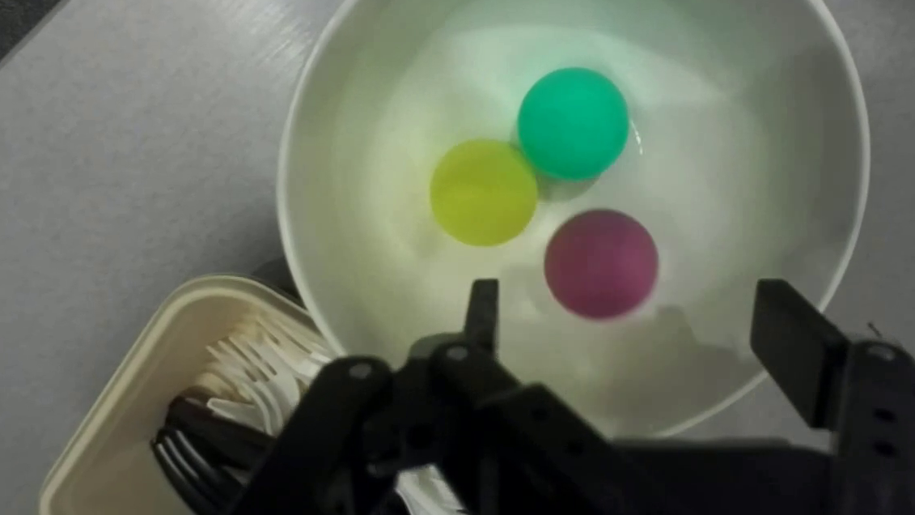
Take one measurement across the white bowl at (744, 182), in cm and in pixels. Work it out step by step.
Physical size ≈ 17.5 cm
Endpoints: (277, 188), (867, 188)
Apparent size = 867 − 277 = 590 px
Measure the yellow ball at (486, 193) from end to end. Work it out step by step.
Physical size ≈ 4.0 cm
Endpoints: (429, 193), (538, 193)
Apparent size = 538 − 429 = 109 px
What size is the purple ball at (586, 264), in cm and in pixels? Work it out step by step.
Physical size ≈ 4.5 cm
Endpoints: (544, 264), (658, 264)
Apparent size = 658 − 544 = 114 px
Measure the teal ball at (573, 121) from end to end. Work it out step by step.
Physical size ≈ 4.0 cm
Endpoints: (573, 67), (573, 181)
Apparent size = 181 − 67 = 114 px
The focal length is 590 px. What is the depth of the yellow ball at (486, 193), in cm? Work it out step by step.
Distance from the camera = focal length × physical size ÷ apparent size = 590 × 4.0 ÷ 109 = 21.7 cm
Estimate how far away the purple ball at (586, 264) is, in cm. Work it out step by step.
Distance from the camera = focal length × physical size ÷ apparent size = 590 × 4.5 ÷ 114 = 23.3 cm
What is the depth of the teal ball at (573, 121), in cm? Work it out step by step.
Distance from the camera = focal length × physical size ÷ apparent size = 590 × 4.0 ÷ 114 = 20.7 cm
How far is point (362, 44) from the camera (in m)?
0.166
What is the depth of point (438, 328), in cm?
23.0
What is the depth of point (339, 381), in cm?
11.0
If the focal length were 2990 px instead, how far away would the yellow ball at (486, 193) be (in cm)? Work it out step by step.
Distance from the camera = focal length × physical size ÷ apparent size = 2990 × 4.0 ÷ 109 = 109.7 cm
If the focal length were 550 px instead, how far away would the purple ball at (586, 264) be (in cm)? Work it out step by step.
Distance from the camera = focal length × physical size ÷ apparent size = 550 × 4.5 ÷ 114 = 21.7 cm
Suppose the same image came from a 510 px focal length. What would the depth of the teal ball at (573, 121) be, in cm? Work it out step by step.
Distance from the camera = focal length × physical size ÷ apparent size = 510 × 4.0 ÷ 114 = 17.9 cm
